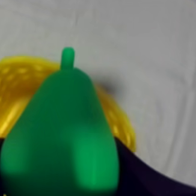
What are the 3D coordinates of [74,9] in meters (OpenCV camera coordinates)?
(-0.035, -0.141, 0.353)

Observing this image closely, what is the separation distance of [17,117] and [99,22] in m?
0.19

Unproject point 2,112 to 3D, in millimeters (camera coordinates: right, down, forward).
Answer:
(-129, 20, 297)

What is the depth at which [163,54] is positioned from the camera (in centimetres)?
38.2

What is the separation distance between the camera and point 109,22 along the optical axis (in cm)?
36.5

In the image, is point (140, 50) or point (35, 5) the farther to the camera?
point (140, 50)

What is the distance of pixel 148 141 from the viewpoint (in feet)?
1.17

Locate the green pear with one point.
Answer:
(61, 142)

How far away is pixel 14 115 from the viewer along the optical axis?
1.014 ft

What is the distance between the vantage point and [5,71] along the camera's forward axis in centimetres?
23.8

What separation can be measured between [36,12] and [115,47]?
134 mm

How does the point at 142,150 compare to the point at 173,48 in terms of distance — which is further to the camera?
the point at 173,48

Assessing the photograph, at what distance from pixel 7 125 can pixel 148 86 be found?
222 millimetres

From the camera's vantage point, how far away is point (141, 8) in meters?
0.38

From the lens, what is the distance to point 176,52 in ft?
1.28

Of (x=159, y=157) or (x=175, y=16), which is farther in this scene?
(x=175, y=16)

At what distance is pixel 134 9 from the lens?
14.96 inches

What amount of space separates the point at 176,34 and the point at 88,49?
0.553 ft
